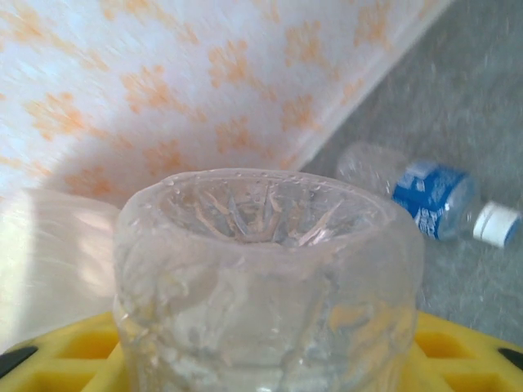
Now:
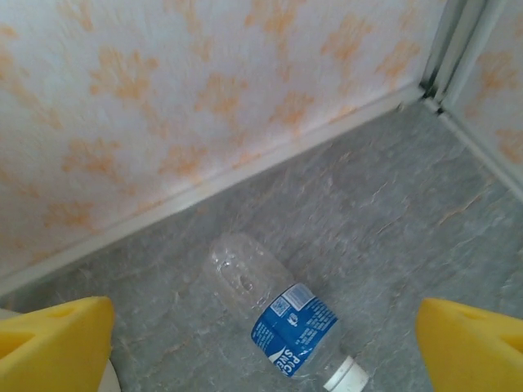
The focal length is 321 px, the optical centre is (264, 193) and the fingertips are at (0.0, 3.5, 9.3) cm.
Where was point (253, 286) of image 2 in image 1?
[378, 174]
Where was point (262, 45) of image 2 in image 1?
out of view
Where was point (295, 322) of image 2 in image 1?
[423, 188]
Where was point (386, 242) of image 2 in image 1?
[515, 94]
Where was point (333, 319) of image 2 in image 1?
[460, 174]
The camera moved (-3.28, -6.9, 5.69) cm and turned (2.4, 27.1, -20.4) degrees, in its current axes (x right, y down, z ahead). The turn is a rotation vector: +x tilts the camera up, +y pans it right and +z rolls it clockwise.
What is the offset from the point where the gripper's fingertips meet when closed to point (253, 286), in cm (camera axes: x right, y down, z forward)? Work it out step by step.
Same point in image 1: (378, 174)
Lens distortion: small
With the camera's turn undone = (378, 174) rotated by (-2.4, -27.1, 20.4) degrees = (222, 201)
Parallax in y = 201 - 286 = -85 px
Pixels from centre = 201 - 193 = 8 px
Depth = (focal length · move down - pixels from centre · move ahead) / parallax = (321 · (-6.9) - 8 · 5.69) / (-85) = (-2214.9 - 45.52) / (-85) = -2260.42 / (-85) = 26.6 cm
Right of the camera = (x - centre x) · depth / focal length = (253 - 264) · 26.6 / 321 = -0.9 cm
Down from the camera = (y - centre y) · depth / focal length = (286 - 193) · 26.6 / 321 = 7.7 cm
Offset = (right, down, depth) - fingertips = (-0.9, 7.7, 26.6) - (0.0, 3.5, 9.3) = (-0.9, 4.2, 17.3) cm
Is that point where the fingertips would close? no
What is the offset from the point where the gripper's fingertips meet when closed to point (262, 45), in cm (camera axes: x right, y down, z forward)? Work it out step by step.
Same point in image 1: out of view, so can't triangulate
Depth ≈ 29.5 cm
Right of the camera = (x - centre x) · depth / focal length = (262 - 264) · 29.5 / 321 = -0.2 cm
Down from the camera = (y - centre y) · depth / focal length = (45 - 193) · 29.5 / 321 = -13.6 cm
Offset = (right, down, depth) - fingertips = (-0.2, -13.6, 29.5) - (0.0, 3.5, 9.3) = (-0.2, -17.1, 20.2) cm
Is that point where the fingertips would close? no
